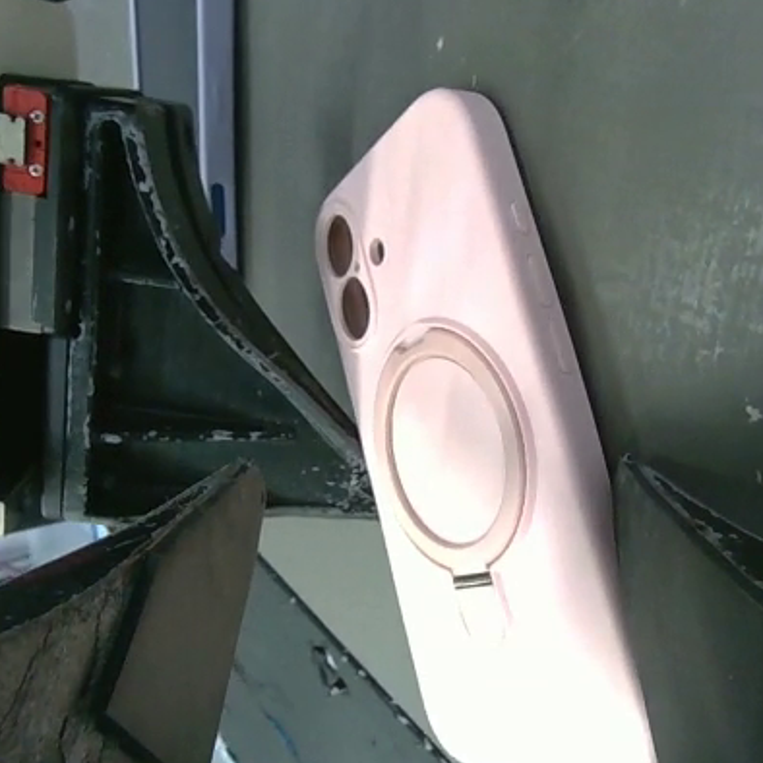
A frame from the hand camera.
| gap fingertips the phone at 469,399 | 0.024 meters |
